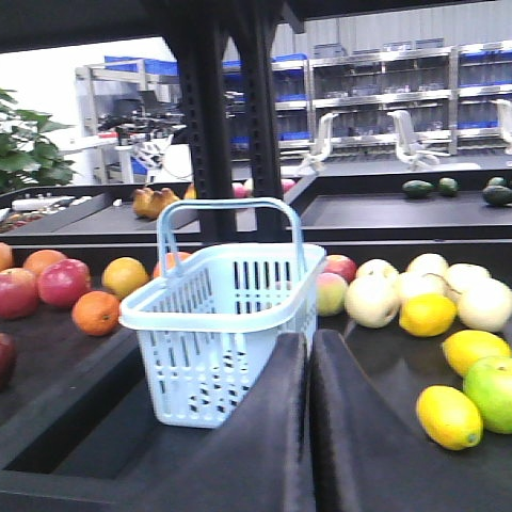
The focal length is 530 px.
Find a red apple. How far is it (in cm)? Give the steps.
Location: (12, 298)
Edges: (12, 268), (12, 318)
Size in the image = 318 - 268 = 50 px
True size ~ 9.2 cm
Distance from the camera = focal length * true size / size in the image = 530 * 9.2 / 50 = 97.5 cm
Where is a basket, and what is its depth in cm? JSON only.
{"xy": [208, 319], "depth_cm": 53.3}
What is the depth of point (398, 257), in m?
1.035
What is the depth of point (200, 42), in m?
1.065
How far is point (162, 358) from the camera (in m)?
0.581
